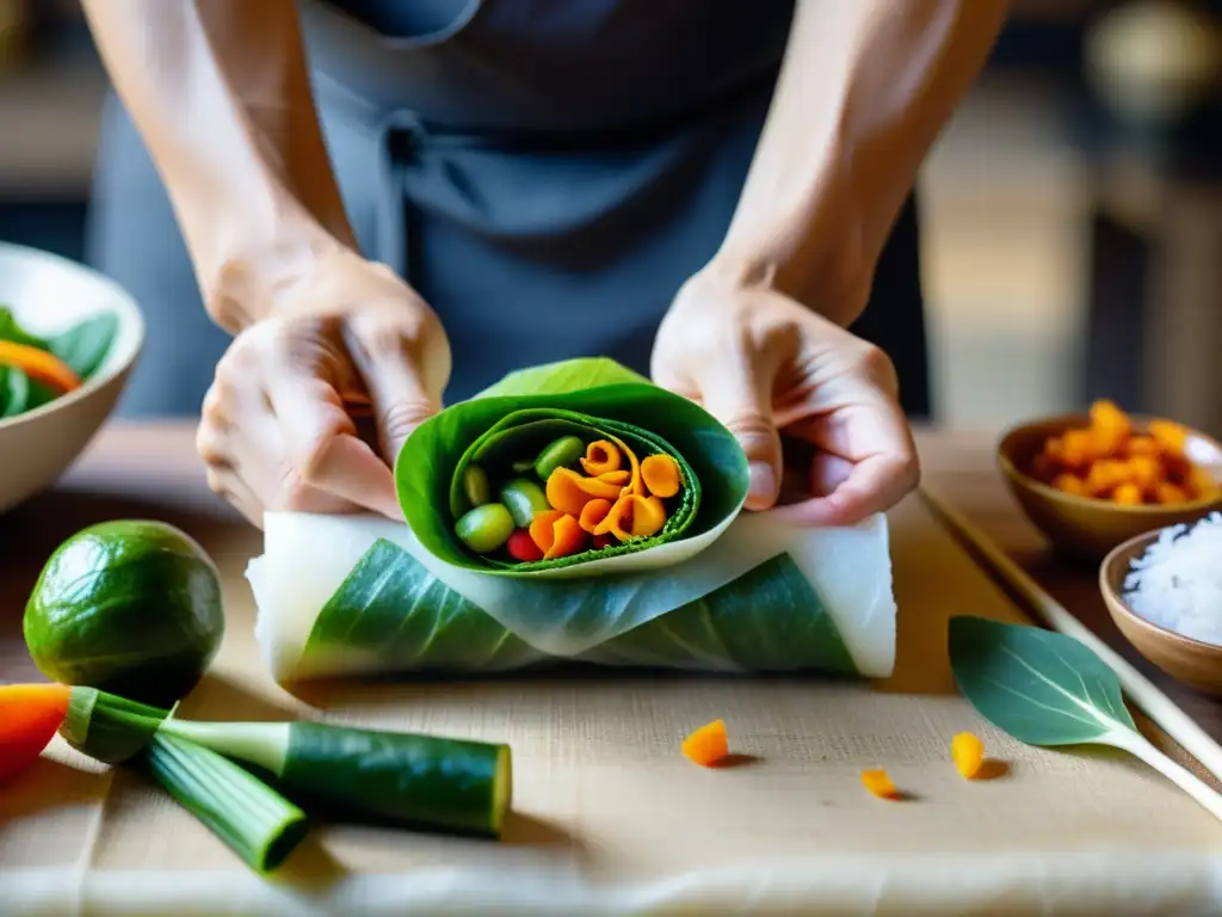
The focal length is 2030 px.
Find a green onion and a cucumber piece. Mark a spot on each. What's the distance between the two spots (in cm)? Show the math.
Green onion: at (229, 801), depth ≈ 58.6 cm
Cucumber piece: at (401, 776), depth ≈ 58.8 cm
Gap in the image plane ≈ 5.0 cm
Depth gap = 58.8 − 58.6 = 0.2 cm
Distance = √(gap in the image plane² + depth gap²) = √(5.0² + 0.2²) = 5.0 cm
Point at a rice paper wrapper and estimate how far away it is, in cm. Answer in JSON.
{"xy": [580, 595], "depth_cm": 66.7}
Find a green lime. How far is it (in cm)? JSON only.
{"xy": [125, 611], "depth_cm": 63.4}
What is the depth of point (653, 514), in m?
0.654
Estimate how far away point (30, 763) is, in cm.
62.2
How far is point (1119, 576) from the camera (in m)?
0.697
